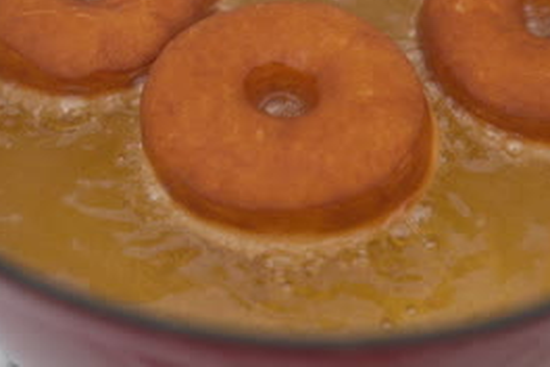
How far from the camera would you say the fried donut crust @ (303, 149) is, in centimetres?
49 cm
Depth reading at pixel (313, 280), in centimetres?
48 cm
depth from camera for pixel (361, 159)
(Unit: centimetres)
49 cm
please estimate depth for pixel (163, 165)
(Unit: centimetres)
49 cm
Pixel (313, 163) is how far from the camera, in centimetres?
49 cm
Please determine how far apart pixel (361, 159) and the fried donut crust @ (303, 149) are. (Unit: centimetres)
2 cm
